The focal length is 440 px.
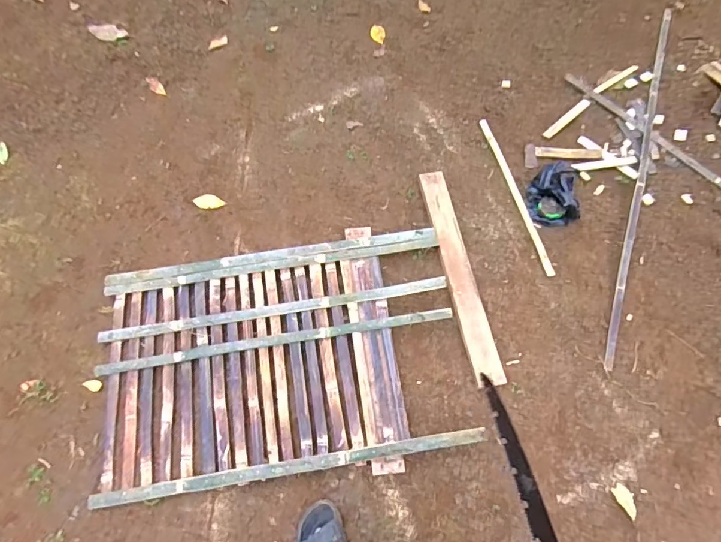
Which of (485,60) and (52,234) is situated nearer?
(52,234)

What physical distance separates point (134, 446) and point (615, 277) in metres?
1.53

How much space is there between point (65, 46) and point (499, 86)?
172.6 centimetres

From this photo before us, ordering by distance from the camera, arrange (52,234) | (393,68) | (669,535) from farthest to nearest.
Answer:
(393,68)
(52,234)
(669,535)

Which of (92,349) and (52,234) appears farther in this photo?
(52,234)

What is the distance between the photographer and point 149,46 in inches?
70.38

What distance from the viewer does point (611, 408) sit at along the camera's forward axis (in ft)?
4.17

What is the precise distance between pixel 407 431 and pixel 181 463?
61.2 centimetres

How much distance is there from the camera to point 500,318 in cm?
138.3

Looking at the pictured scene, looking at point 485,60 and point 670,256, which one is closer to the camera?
point 670,256

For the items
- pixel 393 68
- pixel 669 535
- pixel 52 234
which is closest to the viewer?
pixel 669 535

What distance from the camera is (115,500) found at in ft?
3.76

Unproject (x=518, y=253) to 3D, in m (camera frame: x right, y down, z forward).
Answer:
(0.525, -0.059, 1.477)

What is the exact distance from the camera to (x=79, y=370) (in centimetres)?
128.2

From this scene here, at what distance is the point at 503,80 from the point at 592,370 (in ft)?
3.89

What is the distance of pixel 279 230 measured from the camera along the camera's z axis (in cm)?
149.6

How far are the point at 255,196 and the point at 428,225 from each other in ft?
1.99

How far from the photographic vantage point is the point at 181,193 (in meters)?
1.55

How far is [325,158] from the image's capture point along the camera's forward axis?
162.4 cm

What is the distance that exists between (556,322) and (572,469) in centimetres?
41.8

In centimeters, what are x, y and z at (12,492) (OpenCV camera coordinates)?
(-92.8, 58.9, 118.1)

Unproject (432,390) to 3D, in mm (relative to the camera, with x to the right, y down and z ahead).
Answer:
(207, 345, 1281)

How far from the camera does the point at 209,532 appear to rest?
1.14 meters
